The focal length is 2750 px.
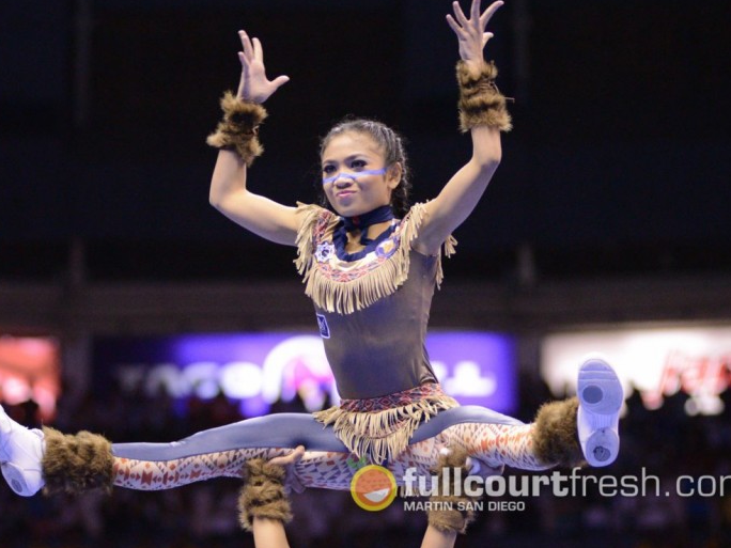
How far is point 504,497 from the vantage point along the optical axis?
18.4 m

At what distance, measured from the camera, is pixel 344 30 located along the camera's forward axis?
26.5 metres

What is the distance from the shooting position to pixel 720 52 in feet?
83.5

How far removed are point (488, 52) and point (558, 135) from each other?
1015mm

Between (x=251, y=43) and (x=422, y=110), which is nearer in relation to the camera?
(x=251, y=43)

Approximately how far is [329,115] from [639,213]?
3713 millimetres

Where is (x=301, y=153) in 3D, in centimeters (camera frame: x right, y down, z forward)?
(-55, -104, 2379)

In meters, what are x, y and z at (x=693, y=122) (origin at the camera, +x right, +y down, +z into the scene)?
(2.93, -1.36, 24.72)

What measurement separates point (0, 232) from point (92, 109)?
2.78 meters

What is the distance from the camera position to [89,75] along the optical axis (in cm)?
2637

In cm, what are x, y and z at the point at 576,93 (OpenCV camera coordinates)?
(196, -168, 2566)

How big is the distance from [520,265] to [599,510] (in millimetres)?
6827

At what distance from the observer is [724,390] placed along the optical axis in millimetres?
23581

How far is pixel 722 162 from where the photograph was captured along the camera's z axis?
23324mm

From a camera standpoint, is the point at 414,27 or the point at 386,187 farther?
the point at 414,27

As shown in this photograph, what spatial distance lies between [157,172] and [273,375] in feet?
12.5

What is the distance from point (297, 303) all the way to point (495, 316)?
6.47ft

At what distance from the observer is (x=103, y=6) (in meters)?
26.7

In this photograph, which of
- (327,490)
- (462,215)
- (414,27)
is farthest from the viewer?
(414,27)

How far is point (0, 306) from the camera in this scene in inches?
1067

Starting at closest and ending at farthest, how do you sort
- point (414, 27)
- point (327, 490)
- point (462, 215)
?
point (462, 215) < point (327, 490) < point (414, 27)

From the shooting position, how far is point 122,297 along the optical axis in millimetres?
27265
